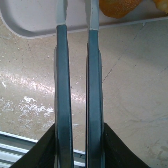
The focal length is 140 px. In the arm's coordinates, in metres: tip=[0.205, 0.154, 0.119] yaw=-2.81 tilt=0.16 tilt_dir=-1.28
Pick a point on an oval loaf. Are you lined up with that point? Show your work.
Oval loaf: pixel (120, 6)
Spot straight below the gripper: (79, 130)
Offset right in the image ≈ 0.046 m
Offset up in the image ≈ 0.093 m
Image right, in the arm's axes = (cos(yaw), sin(yaw)) = (cos(-2.81), sin(-2.81)) = (-0.946, -0.326)
Image up, in the arm's axes = (-sin(yaw), cos(yaw)) = (0.326, -0.946)
Move = offset right × image right + offset up × image up = 0.046 × (-0.946, -0.326) + 0.093 × (0.326, -0.946) = (-0.013, -0.103) m
Target = tip + move = (0.205, 0.154) + (-0.013, -0.103) = (0.192, 0.051) m
Distance to move = √((-0.013)² + (-0.103)²) = 0.104 m
Lined up (within 0.02 m)? 0.104 ≥ 0.02, so no
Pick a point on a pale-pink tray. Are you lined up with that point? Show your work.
Pale-pink tray: pixel (35, 17)
Spot straight below the gripper: (79, 130)
Offset right in the image ≈ -0.055 m
Offset up in the image ≈ 0.087 m
Image right, in the arm's axes = (cos(yaw), sin(yaw)) = (cos(-2.81), sin(-2.81)) = (-0.946, -0.326)
Image up, in the arm's axes = (-sin(yaw), cos(yaw)) = (0.326, -0.946)
Move = offset right × image right + offset up × image up = -0.055 × (-0.946, -0.326) + 0.087 × (0.326, -0.946) = (0.080, -0.064) m
Target = tip + move = (0.205, 0.154) + (0.080, -0.064) = (0.285, 0.090) m
Distance to move = √(0.080² + (-0.064)²) = 0.102 m
Lined up (within 0.02 m)? 0.102 ≥ 0.02, so no
